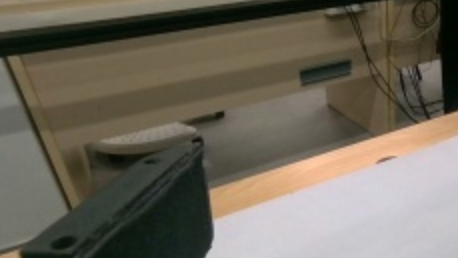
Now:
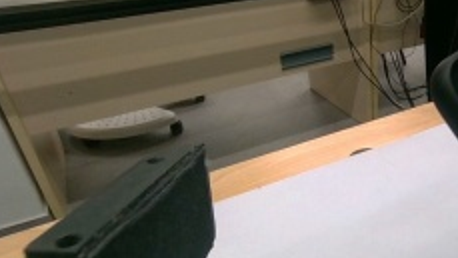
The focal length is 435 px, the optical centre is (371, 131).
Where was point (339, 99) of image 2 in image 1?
[356, 114]
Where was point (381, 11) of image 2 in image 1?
[397, 26]
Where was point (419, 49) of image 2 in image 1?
[435, 64]
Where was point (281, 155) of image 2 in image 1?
[308, 163]
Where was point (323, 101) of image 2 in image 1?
[340, 116]
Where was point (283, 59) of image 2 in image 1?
[301, 74]
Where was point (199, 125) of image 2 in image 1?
[219, 140]
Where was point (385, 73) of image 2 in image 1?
[401, 87]
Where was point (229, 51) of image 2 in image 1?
[250, 67]
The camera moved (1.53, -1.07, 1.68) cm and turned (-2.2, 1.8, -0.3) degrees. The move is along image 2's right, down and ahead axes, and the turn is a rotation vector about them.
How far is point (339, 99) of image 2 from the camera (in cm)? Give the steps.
In image 1: (356, 114)
Lens distortion: small
Corrected for the turn = (356, 114) rotated by (2.2, -1.8, 0.3) degrees = (342, 97)
Shift in x = 342 - 339 = 3 px, too small to triangulate
Depth by eye ≈ 203.2 cm
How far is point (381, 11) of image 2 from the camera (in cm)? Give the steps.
In image 1: (397, 26)
Lens distortion: small
Corrected for the turn = (397, 26) rotated by (2.2, -1.8, 0.3) degrees = (384, 8)
Shift in x = 384 - 381 = 3 px, too small to triangulate
Depth by eye ≈ 167.6 cm
